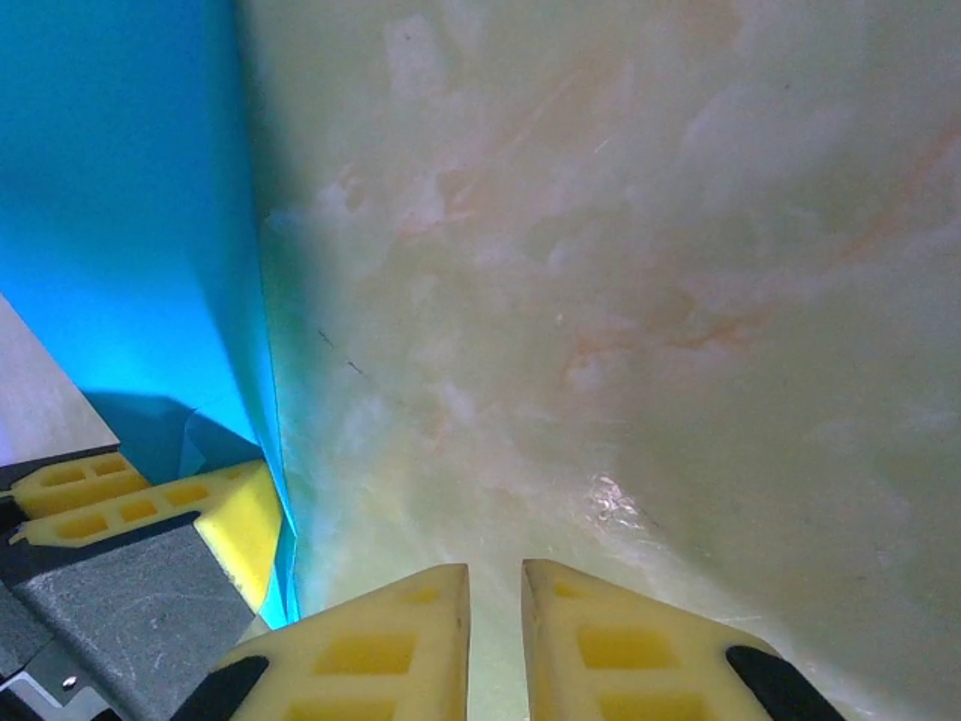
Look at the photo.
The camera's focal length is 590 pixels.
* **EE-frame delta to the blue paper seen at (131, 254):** 89 millimetres to the left, 36 millimetres up, 72 millimetres forward
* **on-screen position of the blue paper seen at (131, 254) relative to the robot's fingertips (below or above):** above
